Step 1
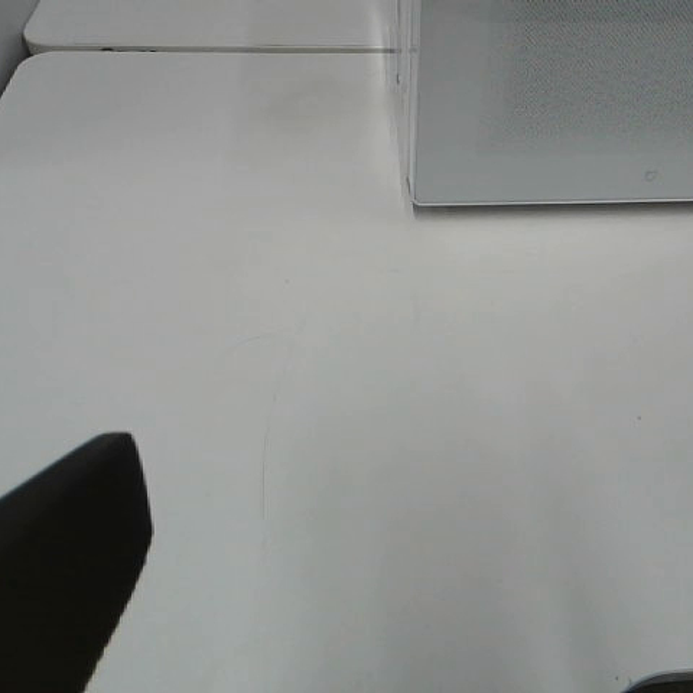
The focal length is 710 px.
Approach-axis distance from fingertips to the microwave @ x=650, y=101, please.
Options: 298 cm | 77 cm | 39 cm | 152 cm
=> 39 cm
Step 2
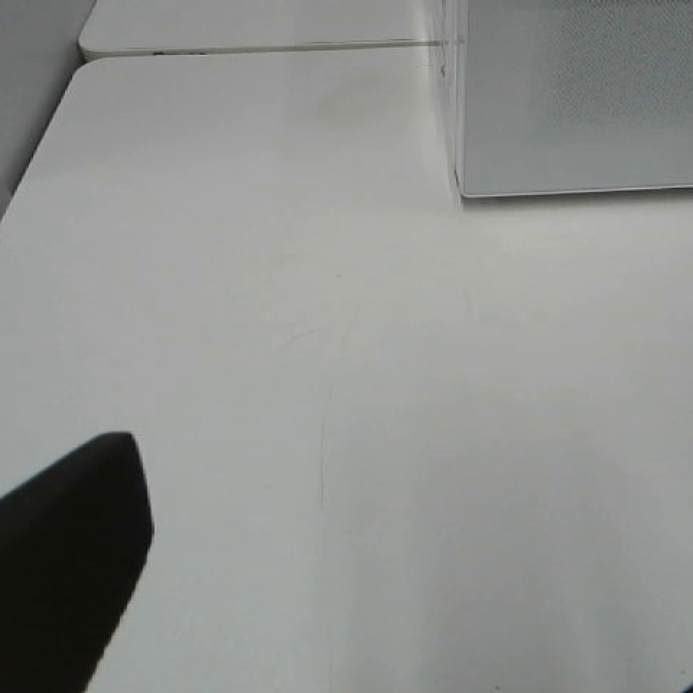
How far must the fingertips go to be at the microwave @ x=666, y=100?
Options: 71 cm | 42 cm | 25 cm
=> 42 cm
